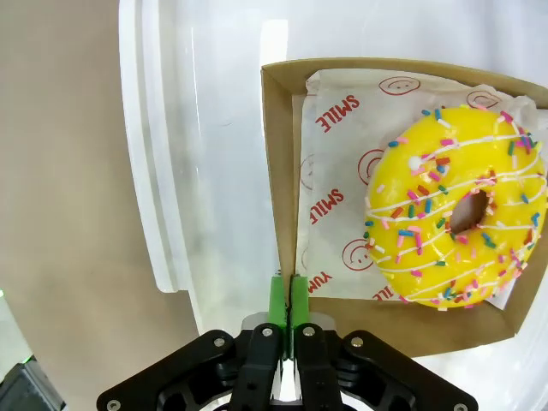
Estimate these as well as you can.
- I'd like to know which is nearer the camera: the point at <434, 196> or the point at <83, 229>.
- the point at <434, 196>
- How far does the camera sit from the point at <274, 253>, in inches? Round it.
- 7 inches
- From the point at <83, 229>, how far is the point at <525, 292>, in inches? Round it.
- 11 inches
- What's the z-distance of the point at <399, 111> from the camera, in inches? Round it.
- 5 inches
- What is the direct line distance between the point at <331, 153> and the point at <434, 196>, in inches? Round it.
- 2 inches
